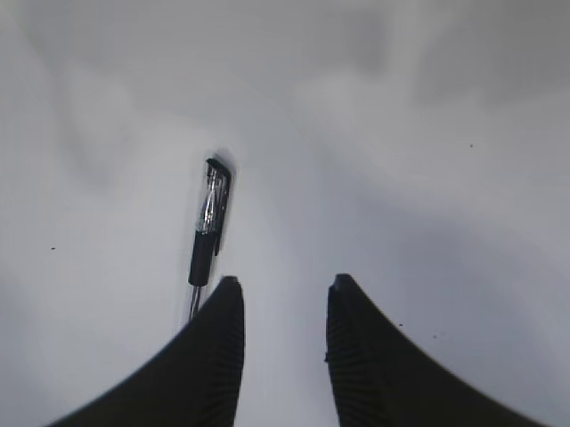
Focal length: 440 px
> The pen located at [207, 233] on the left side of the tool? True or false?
true
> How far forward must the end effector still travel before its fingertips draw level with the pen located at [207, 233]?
approximately 9.3 cm
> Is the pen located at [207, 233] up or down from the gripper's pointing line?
down
